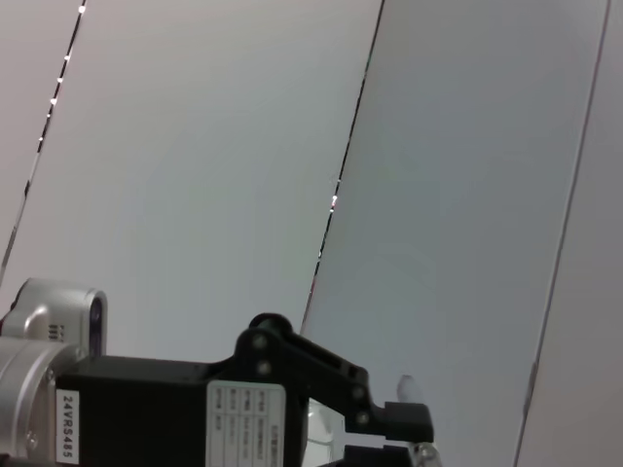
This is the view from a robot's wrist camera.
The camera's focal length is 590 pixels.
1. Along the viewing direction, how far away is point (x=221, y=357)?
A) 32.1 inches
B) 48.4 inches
A
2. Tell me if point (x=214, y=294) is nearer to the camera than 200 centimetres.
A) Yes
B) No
A
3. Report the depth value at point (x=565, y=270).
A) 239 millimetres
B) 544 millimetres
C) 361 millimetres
B
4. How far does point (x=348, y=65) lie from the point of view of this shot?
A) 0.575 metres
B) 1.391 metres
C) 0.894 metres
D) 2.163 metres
C
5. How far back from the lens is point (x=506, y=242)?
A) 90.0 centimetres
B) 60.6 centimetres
B
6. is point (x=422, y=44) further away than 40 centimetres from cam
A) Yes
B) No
A
